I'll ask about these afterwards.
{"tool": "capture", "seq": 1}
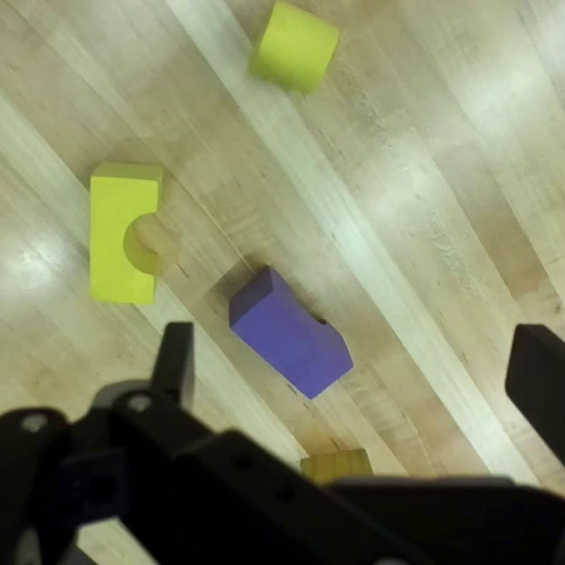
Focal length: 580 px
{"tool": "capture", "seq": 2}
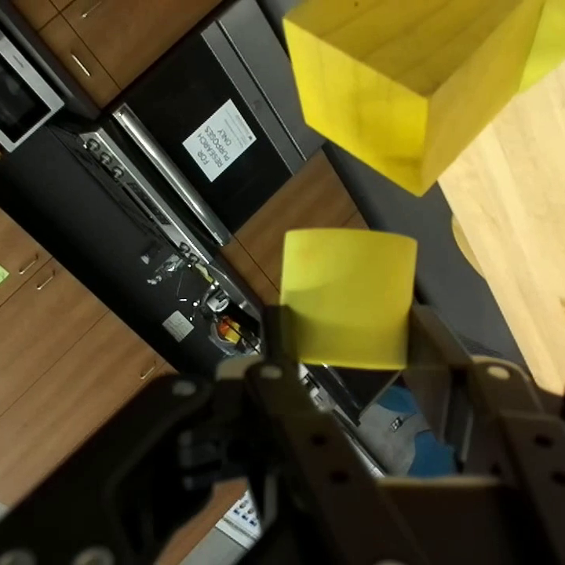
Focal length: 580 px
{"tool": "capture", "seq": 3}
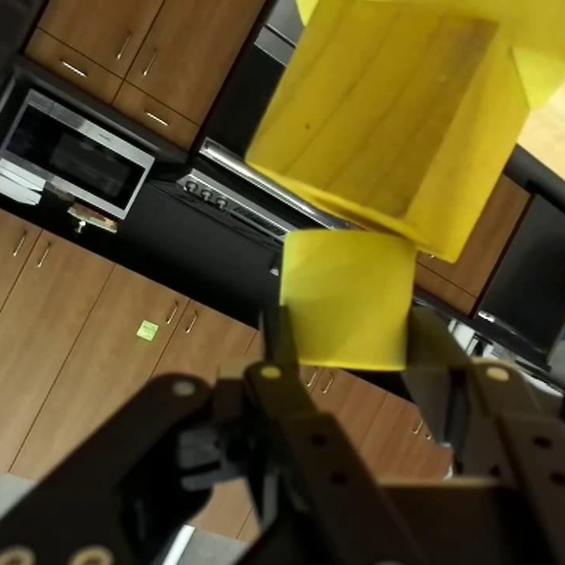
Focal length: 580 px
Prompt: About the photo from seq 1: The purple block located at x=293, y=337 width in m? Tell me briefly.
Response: 0.040 m, roughly.

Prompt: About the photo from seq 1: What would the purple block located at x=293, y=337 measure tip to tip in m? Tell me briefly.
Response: Probably 0.085 m.

